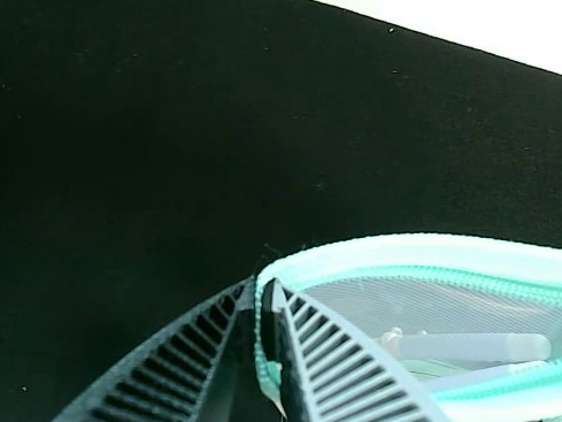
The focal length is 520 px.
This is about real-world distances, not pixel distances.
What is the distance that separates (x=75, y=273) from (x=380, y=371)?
0.221 m

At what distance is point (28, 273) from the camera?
0.280 meters

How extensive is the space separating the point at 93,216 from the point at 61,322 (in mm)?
57

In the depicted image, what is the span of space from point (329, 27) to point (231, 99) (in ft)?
0.245

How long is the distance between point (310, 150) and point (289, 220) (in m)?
0.043

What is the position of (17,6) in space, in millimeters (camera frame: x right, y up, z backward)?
(-152, 118, -312)

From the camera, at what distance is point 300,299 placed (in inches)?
5.12

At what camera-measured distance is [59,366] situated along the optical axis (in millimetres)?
272

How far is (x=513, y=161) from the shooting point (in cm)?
29.7

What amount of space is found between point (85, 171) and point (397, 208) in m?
0.174

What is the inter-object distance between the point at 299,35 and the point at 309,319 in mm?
231

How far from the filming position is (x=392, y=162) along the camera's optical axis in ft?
0.974

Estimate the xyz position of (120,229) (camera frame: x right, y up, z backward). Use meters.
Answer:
(-0.087, -0.010, -0.286)

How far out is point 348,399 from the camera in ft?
0.312

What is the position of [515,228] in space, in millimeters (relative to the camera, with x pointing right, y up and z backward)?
(135, -10, -293)

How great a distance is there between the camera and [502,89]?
30.5cm

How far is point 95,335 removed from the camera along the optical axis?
0.906 ft

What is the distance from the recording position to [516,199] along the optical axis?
0.295 metres
